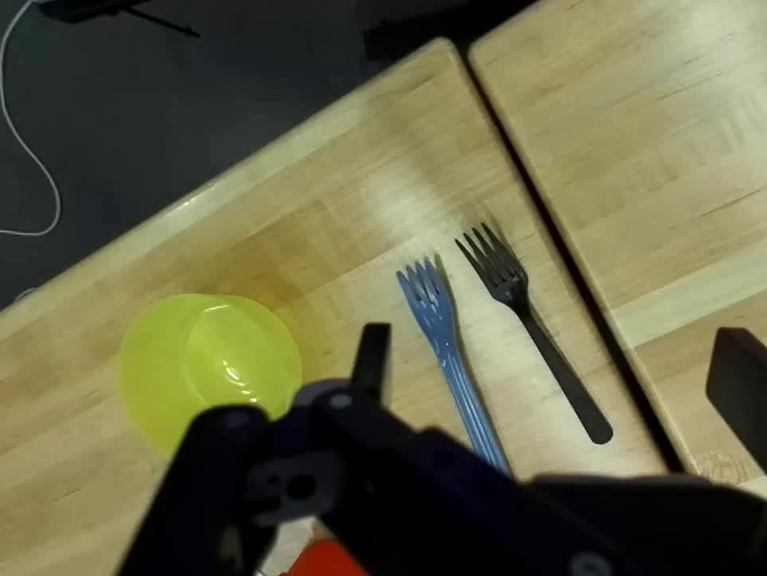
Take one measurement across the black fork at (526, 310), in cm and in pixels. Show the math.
True span: about 15.5 cm
Edge pixels: (472, 229), (611, 435)
Span in pixels = sqrt((611 - 472)^2 + (435 - 229)^2) = 249 px
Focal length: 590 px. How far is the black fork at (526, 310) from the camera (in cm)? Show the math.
Depth = focal length * true span / span in pixels = 590 * 15.5 / 249 = 36.7 cm
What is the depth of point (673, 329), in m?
0.348
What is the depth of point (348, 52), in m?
1.127
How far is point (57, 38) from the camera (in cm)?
125.2
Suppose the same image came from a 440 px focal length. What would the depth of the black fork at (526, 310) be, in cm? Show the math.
Depth = focal length * true span / span in pixels = 440 * 15.5 / 249 = 27.4 cm
